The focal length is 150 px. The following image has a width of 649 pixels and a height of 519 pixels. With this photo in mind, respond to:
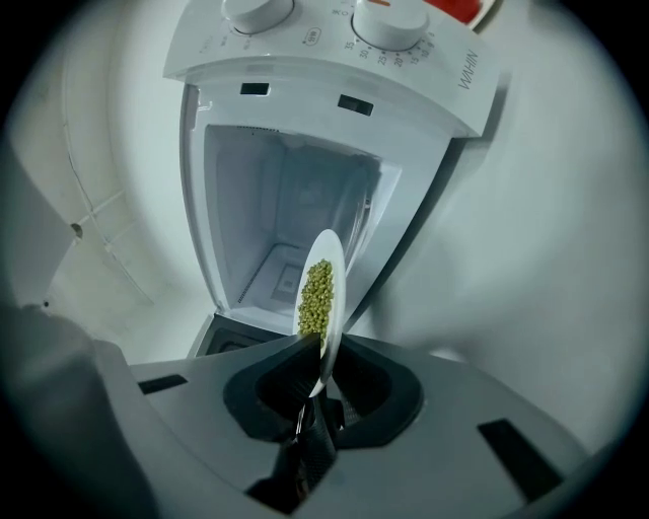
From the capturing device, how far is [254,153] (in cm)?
19.6

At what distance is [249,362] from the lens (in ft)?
0.200

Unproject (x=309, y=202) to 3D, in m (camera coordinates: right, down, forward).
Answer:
(-0.039, -0.147, 0.389)

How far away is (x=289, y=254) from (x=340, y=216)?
0.183m

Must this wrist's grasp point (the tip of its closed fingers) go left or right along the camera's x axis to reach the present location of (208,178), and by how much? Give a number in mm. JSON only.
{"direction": "left", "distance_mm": 111}

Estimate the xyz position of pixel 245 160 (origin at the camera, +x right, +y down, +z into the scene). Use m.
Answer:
(-0.111, -0.138, 0.182)

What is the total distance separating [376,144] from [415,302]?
13.8 cm

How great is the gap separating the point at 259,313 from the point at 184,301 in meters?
2.314

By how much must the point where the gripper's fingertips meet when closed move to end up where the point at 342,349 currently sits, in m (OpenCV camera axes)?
(0.018, 0.006, -0.015)

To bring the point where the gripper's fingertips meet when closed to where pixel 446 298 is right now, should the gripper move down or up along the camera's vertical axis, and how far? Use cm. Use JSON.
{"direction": "up", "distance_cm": 2.3}

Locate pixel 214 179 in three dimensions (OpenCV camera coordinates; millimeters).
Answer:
(-116, -83, 132)

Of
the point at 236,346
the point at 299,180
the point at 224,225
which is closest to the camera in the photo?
the point at 224,225

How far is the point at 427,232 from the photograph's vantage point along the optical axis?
0.435ft

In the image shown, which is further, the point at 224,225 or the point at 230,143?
the point at 224,225

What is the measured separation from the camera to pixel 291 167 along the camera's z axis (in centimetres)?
33.0

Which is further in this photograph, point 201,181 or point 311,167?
point 311,167

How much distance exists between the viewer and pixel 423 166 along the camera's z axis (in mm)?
102

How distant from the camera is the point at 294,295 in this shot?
1.160ft

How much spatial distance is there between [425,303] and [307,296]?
106 millimetres

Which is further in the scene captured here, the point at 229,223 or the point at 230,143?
the point at 229,223

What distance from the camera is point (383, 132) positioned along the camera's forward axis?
92mm

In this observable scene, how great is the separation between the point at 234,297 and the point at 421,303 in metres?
0.287

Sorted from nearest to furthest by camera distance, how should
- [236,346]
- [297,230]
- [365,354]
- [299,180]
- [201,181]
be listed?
1. [365,354]
2. [201,181]
3. [236,346]
4. [299,180]
5. [297,230]

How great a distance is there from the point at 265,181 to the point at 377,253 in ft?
0.919

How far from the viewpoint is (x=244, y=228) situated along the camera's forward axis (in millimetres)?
261

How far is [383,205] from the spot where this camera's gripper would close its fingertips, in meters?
0.121

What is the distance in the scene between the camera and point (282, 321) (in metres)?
0.269
